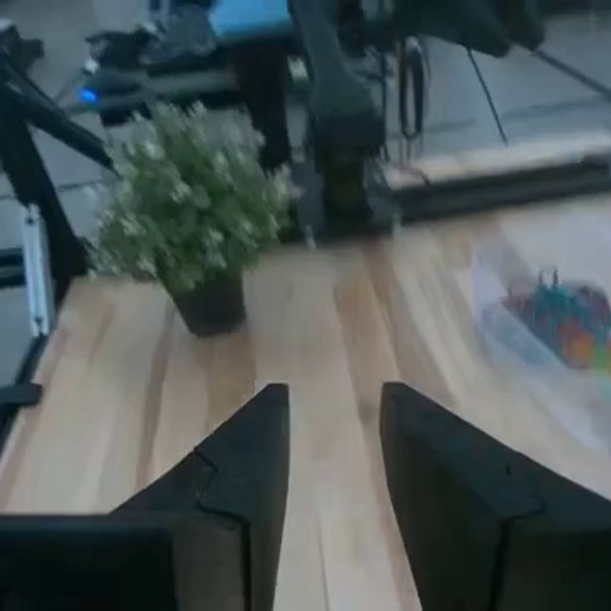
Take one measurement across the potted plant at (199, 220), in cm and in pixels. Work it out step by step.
True span ≈ 13.1 cm
Endpoints: (116, 185), (263, 247)
Span in the image = sqrt((263 - 116)^2 + (247 - 185)^2) = 160 px
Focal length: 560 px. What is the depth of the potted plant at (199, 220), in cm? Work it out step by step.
Depth = focal length * true span / span in the image = 560 * 13.1 / 160 = 45.9 cm
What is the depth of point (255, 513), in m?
0.063
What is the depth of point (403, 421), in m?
0.089
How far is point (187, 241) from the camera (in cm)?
45.3
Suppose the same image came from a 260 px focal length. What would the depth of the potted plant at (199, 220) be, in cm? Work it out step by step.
Depth = focal length * true span / span in the image = 260 * 13.1 / 160 = 21.3 cm
